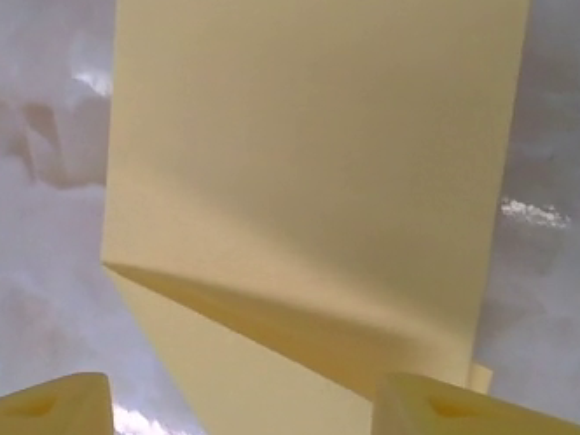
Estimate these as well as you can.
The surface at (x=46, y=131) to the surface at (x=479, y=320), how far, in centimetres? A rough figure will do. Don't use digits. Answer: twelve centimetres
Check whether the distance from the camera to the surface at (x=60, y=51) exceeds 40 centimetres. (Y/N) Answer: N
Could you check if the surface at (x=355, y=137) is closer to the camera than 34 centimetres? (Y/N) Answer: Y
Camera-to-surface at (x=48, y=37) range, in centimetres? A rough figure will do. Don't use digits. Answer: seventeen centimetres
